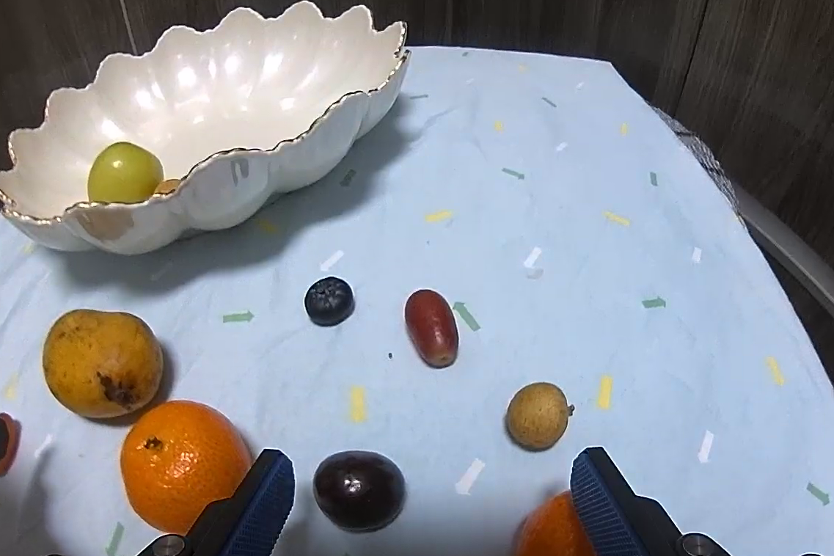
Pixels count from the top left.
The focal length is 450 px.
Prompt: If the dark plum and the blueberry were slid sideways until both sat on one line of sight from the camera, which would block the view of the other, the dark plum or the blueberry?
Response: the dark plum

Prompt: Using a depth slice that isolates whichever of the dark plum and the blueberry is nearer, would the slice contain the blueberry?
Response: no

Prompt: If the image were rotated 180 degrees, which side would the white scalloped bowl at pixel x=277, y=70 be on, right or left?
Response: right

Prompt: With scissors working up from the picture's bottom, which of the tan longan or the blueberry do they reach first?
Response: the tan longan

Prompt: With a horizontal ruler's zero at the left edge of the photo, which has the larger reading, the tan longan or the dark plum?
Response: the tan longan

